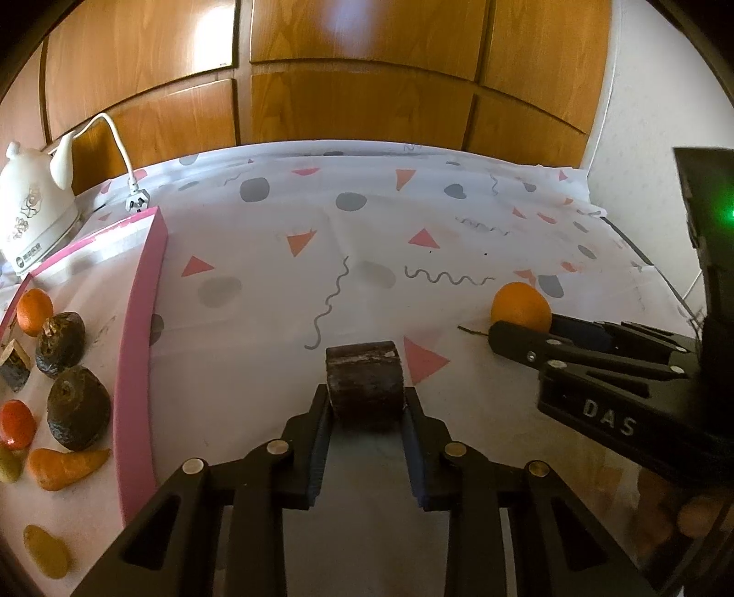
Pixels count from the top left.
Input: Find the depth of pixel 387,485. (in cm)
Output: Roughly 9.7 centimeters.
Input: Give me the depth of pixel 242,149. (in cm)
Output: About 32.1 centimeters from the camera.
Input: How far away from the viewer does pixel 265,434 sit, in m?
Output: 0.107 meters from the camera.
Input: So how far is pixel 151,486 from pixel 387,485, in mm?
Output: Roughly 96 millimeters.
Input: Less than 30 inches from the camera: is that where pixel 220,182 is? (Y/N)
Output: Y.
